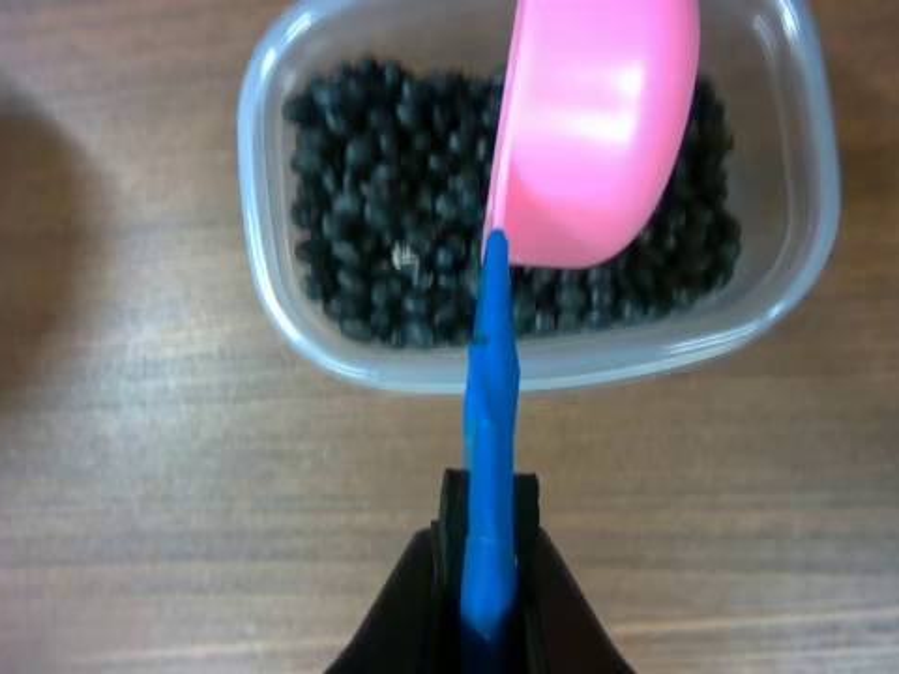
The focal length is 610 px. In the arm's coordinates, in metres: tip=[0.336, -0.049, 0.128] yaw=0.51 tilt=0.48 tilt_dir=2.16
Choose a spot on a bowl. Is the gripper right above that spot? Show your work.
Bowl: at (439, 34)
Going straight down, the gripper lands at: (483, 558)
Offset right in the image ≈ -0.025 m
Offset up in the image ≈ 0.163 m
Image right, in the arm's axes = (cos(yaw), sin(yaw)) = (cos(0.51), sin(0.51)) = (0.873, 0.488)
Image up, in the arm's axes = (-sin(yaw), cos(yaw)) = (-0.488, 0.873)
Move = offset right * image right + offset up * image up = -0.025 * (0.873, 0.488) + 0.163 * (-0.488, 0.873) = (-0.101, 0.130) m
Goal = tip + move = (0.336, -0.049) + (-0.101, 0.130) = (0.235, 0.081) m
Length of the move = sqrt((-0.101)^2 + 0.130^2) = 0.165 m
Lined up (within 0.02 m)? 0.165 >= 0.02, so no
